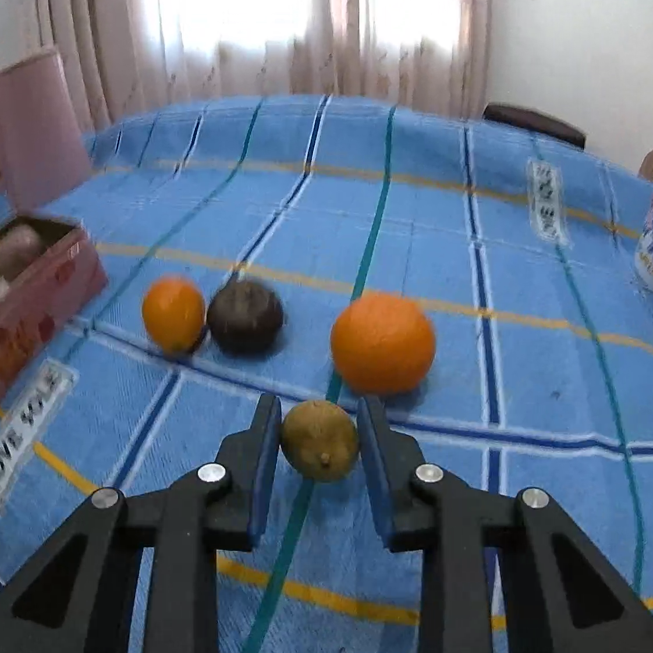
Do you know how wide the dark brown fruit at (245,318) is? A rough figure will do. around 39 millimeters
The pink tin box or the small yellow-brown fruit at (320,440), which one's closer? the small yellow-brown fruit
Depth estimate for the smaller orange, please. A rough figure will do. around 166 millimeters
